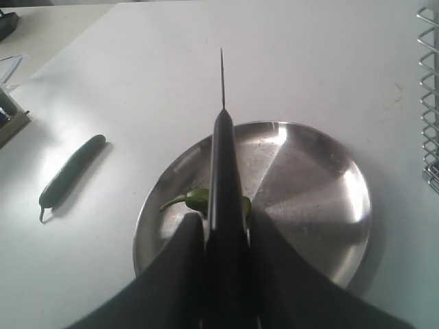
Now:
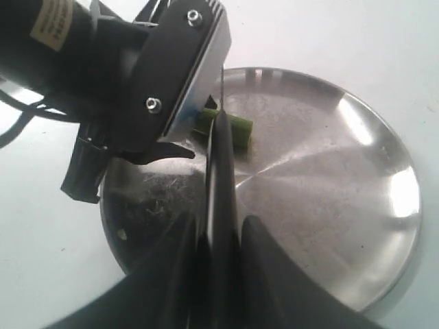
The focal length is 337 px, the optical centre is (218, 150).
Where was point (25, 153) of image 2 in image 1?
[76, 246]
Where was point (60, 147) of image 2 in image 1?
[101, 234]
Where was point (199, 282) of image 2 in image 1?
on the gripper
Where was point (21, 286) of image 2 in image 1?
out of view
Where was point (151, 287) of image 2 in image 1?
on the gripper
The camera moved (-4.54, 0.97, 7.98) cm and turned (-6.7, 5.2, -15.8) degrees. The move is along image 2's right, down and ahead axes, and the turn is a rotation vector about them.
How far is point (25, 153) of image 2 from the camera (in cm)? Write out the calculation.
Same point in image 1: (76, 246)
Lens distortion: small
Without the rotation = (76, 246) rotated by (6.7, -5.2, 15.8) degrees = (26, 161)
Disparity in y = 161 - 153 = 8 px, too small to triangulate
Estimated depth ≈ 35.1 cm
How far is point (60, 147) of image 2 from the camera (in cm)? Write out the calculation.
Same point in image 1: (101, 234)
Lens distortion: small
Without the rotation = (101, 234) rotated by (6.7, -5.2, 15.8) degrees = (54, 156)
Disparity in y = 156 - 147 = 9 px, too small to triangulate
Estimated depth ≈ 35.1 cm
